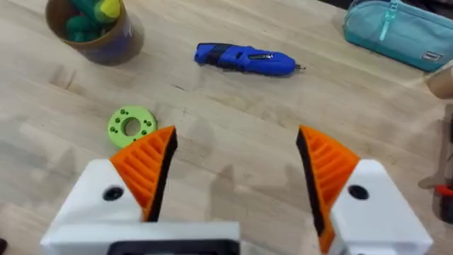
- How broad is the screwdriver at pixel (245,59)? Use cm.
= 5.2
